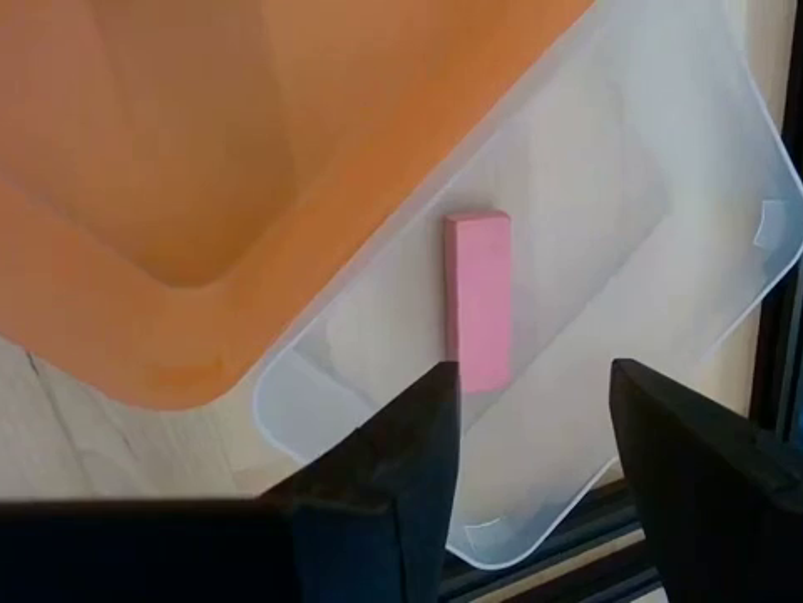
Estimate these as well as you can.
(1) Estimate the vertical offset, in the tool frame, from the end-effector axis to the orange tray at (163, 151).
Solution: up 39 millimeters
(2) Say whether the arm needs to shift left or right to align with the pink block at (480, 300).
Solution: left
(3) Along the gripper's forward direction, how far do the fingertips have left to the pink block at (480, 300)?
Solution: around 113 millimeters
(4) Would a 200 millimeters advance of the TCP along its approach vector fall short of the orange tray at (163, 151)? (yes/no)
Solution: no
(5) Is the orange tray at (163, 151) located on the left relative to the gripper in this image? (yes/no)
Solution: yes
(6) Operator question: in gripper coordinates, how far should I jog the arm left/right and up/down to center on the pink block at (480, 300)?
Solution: left 11 millimeters, then down 23 millimeters
